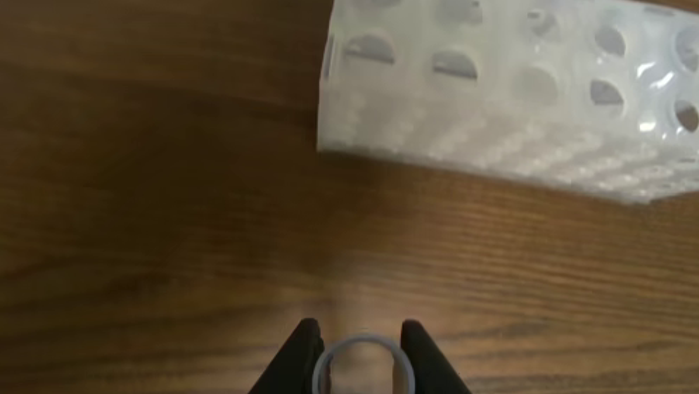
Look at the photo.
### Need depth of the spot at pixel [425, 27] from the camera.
16.1 centimeters.

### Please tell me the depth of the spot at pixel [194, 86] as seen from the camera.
24.2 centimeters.

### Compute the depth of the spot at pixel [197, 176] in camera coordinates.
23.4 centimeters.

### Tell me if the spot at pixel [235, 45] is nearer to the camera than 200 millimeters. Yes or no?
No.

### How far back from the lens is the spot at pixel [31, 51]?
23.7 centimeters.

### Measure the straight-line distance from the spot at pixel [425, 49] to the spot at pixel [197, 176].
13.5 centimeters.

